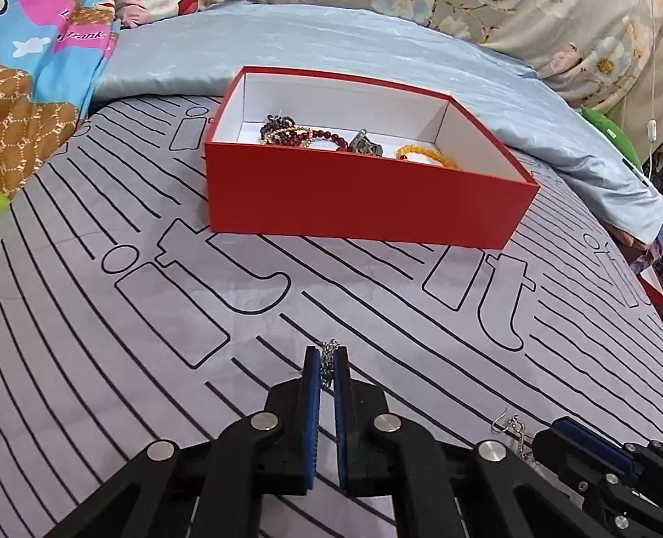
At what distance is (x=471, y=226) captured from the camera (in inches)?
8.97

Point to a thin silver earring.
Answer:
(327, 359)

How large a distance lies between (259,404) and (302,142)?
9.47 inches

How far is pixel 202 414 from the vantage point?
13.6 centimetres

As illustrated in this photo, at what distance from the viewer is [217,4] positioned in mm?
795

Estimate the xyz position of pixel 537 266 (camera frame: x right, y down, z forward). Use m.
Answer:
(0.175, -0.002, 0.248)

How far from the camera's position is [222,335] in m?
0.165

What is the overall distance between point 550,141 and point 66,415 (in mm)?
634

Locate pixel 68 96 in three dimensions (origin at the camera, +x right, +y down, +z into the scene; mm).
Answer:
(-324, -213, 279)

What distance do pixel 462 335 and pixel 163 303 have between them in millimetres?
175

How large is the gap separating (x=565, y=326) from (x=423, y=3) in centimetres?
114.3

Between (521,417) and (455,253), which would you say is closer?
(521,417)

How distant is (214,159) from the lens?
0.170 m

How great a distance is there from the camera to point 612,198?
1.468 feet

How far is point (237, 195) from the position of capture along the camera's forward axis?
0.627 ft

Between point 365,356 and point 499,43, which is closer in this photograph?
point 365,356

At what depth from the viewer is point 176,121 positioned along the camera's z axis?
31.0 cm

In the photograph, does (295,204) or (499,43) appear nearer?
(295,204)
